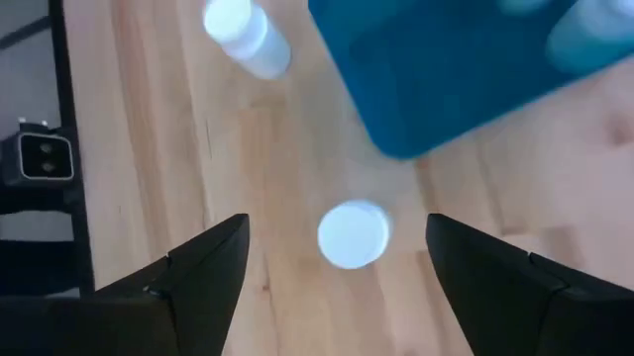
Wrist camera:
Prompt: fingertips to the round-capped white pill bottle near (x=354, y=234), forward component along the gripper's pointing direction only? No need to be exact. Say it as you would aloud.
Response: Six centimetres.

Prompt: Which side of the fingers is the smooth teal basket near (x=466, y=73) on, and how far over? No need to be exact. Say it as you would aloud.
Response: Ten centimetres right.

Prompt: Teleop check — nudging the hand 10 centimetres forward, would it still be short of the smooth teal basket near (x=466, y=73)? Return a boolean.
Response: True

